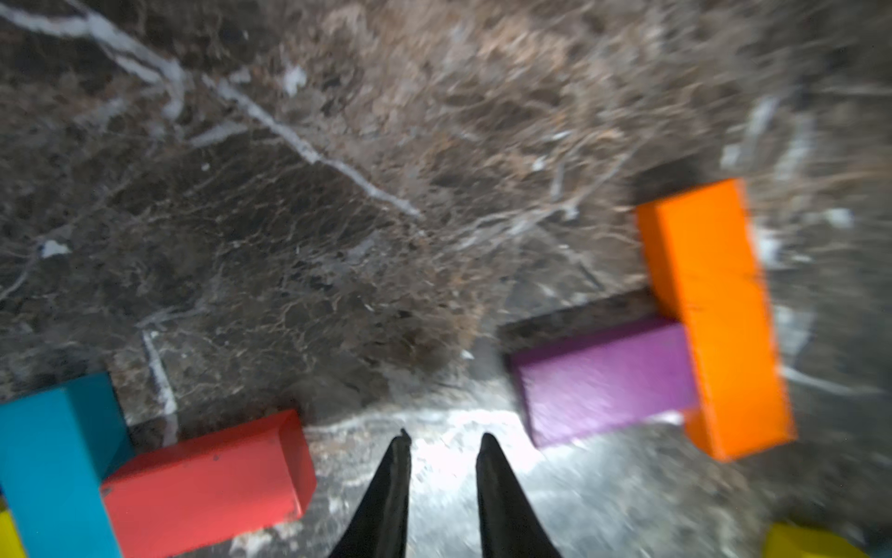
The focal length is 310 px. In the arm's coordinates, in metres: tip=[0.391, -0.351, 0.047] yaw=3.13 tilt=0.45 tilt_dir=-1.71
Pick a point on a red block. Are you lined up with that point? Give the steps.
Red block: pixel (202, 484)
Where the gripper would land: (434, 411)
Error right in the image ~ -0.077 m
Error up in the image ~ -0.015 m
Image right, in the arm's axes = (cos(yaw), sin(yaw)) = (cos(3.13), sin(3.13)) = (-1.000, 0.012)
Image up, in the arm's axes = (-sin(yaw), cos(yaw)) = (-0.012, -1.000)
Move = error right * image right + error up * image up = -0.077 * (-1.000, 0.012) + (-0.015) * (-0.012, -1.000) = (0.077, 0.014) m
Goal = tip + move = (0.391, -0.351) + (0.077, 0.014) = (0.468, -0.337) m
Distance to move = sqrt(0.077**2 + 0.014**2) = 0.078 m
Lined up (within 0.02 m)? 0.078 >= 0.02, so no
